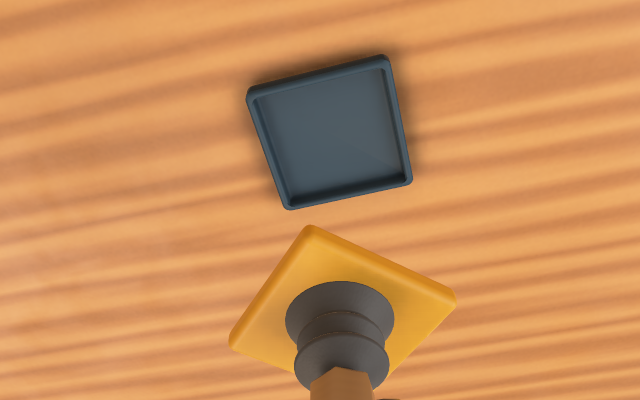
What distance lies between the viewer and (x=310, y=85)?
0.652 feet

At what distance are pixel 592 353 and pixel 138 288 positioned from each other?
0.733 feet

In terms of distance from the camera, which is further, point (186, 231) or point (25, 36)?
point (186, 231)

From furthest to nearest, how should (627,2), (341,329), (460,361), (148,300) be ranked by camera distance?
1. (460,361)
2. (148,300)
3. (627,2)
4. (341,329)

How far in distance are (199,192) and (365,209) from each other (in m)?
0.07

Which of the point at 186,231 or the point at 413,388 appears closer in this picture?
the point at 186,231

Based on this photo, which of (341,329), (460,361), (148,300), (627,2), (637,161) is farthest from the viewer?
(460,361)

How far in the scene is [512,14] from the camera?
19.3 centimetres

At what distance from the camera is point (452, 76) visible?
0.20 meters

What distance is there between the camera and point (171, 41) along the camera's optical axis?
197 mm

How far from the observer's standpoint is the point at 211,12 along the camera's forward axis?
19.2cm

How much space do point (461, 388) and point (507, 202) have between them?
11.8 cm

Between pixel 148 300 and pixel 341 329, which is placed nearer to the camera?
pixel 341 329

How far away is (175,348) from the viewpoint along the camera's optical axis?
0.28 m

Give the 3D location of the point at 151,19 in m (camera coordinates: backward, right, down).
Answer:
(-0.193, -0.057, -0.061)

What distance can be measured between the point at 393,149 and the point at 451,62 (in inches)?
1.50

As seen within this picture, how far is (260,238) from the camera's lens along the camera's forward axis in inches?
9.64

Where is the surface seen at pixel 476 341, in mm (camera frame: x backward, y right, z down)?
(-281, 77, 69)

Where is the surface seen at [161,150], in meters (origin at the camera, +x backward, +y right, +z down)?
(-0.221, -0.061, -0.019)

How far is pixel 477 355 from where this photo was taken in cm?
28.7

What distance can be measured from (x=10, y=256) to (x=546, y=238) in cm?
23.2

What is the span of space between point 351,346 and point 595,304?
197mm

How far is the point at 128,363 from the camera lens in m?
0.29
